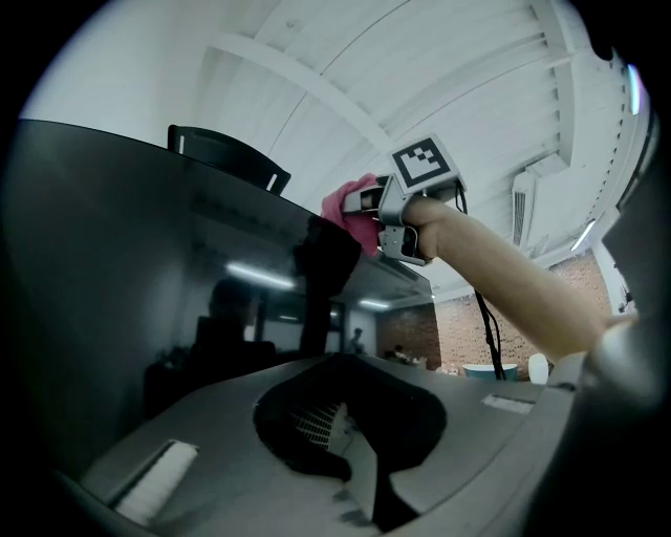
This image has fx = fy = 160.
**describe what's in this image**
A fisheye view of a person's arm working a gripper device that presses a pink cloth against a large glossy black screen, in a room with a white ceiling and a brick wall.

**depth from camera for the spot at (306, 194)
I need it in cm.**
about 157.7cm

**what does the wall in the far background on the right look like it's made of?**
brick

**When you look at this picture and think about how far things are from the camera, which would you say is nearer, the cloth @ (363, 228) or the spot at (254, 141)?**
the cloth @ (363, 228)

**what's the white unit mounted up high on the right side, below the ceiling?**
looks like an air conditioner

